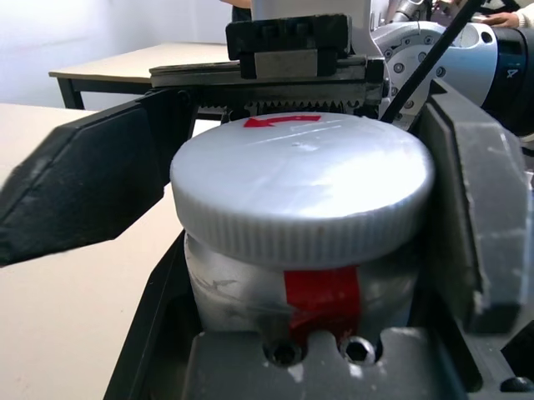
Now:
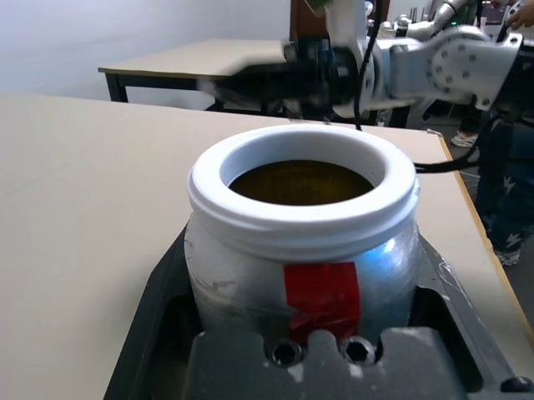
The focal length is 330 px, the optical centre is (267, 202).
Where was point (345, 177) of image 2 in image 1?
moved
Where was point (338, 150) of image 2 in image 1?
moved
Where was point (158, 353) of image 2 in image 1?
on the gripper
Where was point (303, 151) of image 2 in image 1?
moved
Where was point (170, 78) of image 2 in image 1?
[127, 83]
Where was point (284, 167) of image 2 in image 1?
moved
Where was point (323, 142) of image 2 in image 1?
moved
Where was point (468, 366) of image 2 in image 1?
on the gripper
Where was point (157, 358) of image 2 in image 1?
on the gripper
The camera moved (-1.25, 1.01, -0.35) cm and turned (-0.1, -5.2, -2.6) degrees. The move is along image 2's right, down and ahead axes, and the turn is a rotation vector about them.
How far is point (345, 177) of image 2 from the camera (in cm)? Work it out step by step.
Match in image 1: it moved, so can't triangulate
Depth ~ 10.0 cm
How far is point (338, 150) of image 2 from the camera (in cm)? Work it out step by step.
Match in image 1: it moved, so can't triangulate
Depth ~ 9.7 cm
